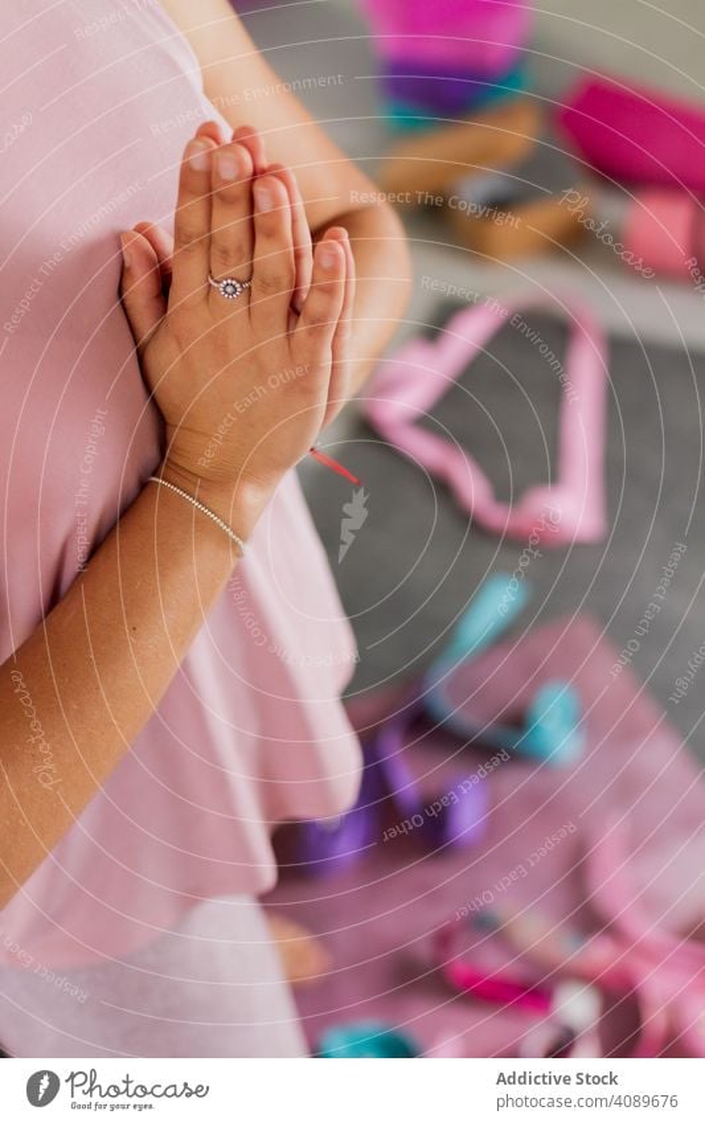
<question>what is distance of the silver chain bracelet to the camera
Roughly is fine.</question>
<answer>Around 33 inches.</answer>
